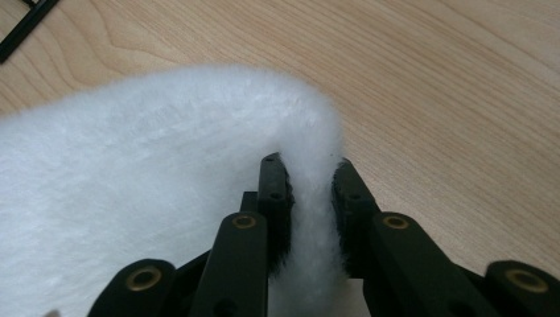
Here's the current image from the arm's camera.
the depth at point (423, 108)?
0.118 metres
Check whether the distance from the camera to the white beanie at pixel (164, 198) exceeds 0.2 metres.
nope
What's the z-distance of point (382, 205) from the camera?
0.112 metres
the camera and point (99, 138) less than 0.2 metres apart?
yep
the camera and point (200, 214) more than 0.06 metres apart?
yep
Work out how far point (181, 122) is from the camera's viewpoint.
0.105 metres
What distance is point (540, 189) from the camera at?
0.106 metres
